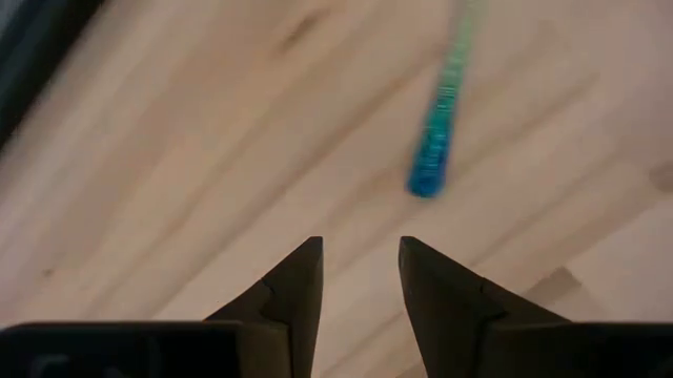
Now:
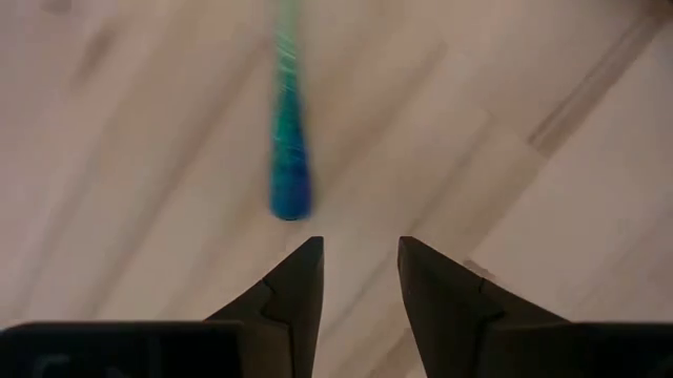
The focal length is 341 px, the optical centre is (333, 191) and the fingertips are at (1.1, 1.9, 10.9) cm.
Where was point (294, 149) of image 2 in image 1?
[439, 138]
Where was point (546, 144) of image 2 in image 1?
[664, 183]
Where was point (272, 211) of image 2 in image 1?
[407, 187]
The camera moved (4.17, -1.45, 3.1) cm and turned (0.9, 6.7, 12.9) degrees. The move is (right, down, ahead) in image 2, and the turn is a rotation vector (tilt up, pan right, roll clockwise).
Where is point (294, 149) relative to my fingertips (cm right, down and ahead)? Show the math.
In image 1: (439, 138)
Lens distortion: small
With the camera's turn undone = (439, 138) rotated by (-0.9, -6.7, -12.9) degrees = (383, 127)
Disparity in x = 383 - 294 = 89 px
Pixels from centre = 383 - 333 = 50 px
Depth = (focal length · move right - pixels from centre · move ahead) / disparity = (341 · 4.17 - 50 · 3.1) / 89 = (1421.97 - 155) / 89 = 1266.97 / 89 = 14.2 cm
Right of the camera = (x - centre x) · depth / focal length = (294 - 333) · 14.2 / 341 = -1.6 cm
Down from the camera = (y - centre y) · depth / focal length = (149 - 191) · 14.2 / 341 = -1.7 cm
Offset = (right, down, depth) - fingertips = (-1.6, -1.7, 14.2) - (1.1, 1.9, 10.9) = (-2.7, -3.6, 3.3) cm
Would the fingertips close on that exact spot? no
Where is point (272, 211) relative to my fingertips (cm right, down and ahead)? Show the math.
In image 1: (407, 187)
Lens distortion: small
With the camera's turn undone = (407, 187) rotated by (-0.9, -6.7, -12.9) degrees = (364, 181)
Disparity in x = 364 - 272 = 92 px
Pixels from centre = 364 - 333 = 31 px
Depth = (focal length · move right - pixels from centre · move ahead) / disparity = (341 · 4.17 - 31 · 3.1) / 92 = (1421.97 - 96.1) / 92 = 1325.87 / 92 = 14.4 cm
Right of the camera = (x - centre x) · depth / focal length = (272 - 333) · 14.4 / 341 = -2.6 cm
Down from the camera = (y - centre y) · depth / focal length = (211 - 191) · 14.4 / 341 = 0.8 cm
Offset = (right, down, depth) - fingertips = (-2.6, 0.8, 14.4) - (1.1, 1.9, 10.9) = (-3.7, -1.1, 3.5) cm
Would the fingertips close on that exact spot? no
